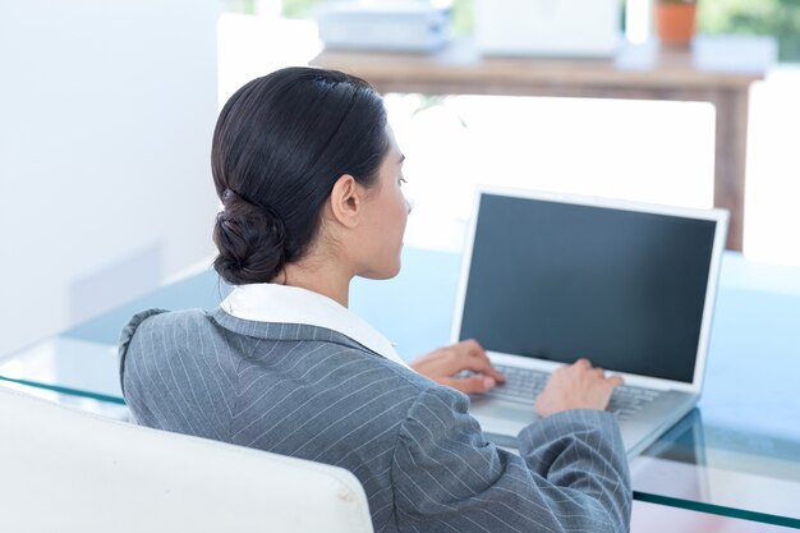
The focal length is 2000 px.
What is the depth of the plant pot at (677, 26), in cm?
464.0
